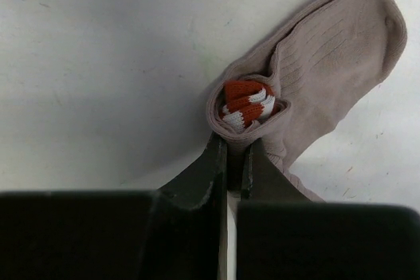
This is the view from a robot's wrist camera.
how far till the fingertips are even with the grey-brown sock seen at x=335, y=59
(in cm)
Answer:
5.1 cm forward.
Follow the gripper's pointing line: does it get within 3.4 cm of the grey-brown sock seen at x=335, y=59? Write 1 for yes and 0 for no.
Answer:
0
